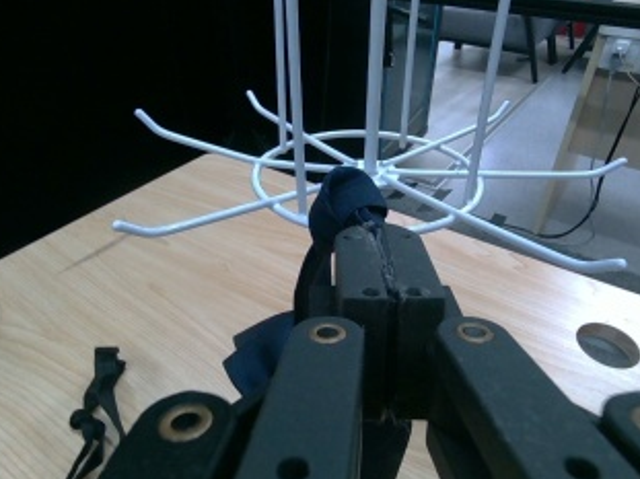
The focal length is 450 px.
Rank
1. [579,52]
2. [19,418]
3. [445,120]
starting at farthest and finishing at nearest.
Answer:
1. [579,52]
2. [445,120]
3. [19,418]

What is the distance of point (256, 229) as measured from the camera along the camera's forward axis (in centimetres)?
50.9

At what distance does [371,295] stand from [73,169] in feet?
4.122

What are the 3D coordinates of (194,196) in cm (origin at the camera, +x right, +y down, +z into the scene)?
(-15.7, -5.4, 56.8)

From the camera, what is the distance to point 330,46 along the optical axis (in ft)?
4.221

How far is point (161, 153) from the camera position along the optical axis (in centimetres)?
137.3

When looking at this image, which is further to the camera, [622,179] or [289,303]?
[622,179]

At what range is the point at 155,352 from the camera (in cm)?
37.4

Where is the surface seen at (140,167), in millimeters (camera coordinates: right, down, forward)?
(-523, -211, 1328)

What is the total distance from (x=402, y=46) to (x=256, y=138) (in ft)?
1.972

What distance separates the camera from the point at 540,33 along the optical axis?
2818 millimetres

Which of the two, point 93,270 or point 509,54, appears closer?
point 93,270

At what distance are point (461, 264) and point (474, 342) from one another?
1.325ft

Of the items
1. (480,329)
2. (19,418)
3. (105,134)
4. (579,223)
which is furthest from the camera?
(579,223)

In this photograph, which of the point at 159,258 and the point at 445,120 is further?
the point at 445,120

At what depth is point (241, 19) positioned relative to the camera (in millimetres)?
1343

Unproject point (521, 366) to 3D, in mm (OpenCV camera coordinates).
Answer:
(29, 19, 64)

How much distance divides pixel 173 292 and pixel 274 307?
3.94 inches

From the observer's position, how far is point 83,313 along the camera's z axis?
1.349 feet

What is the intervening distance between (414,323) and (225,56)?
1.477 meters

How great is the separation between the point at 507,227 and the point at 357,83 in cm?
74.5

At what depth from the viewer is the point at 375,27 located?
0.169 metres

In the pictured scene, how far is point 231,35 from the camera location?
1.351 m
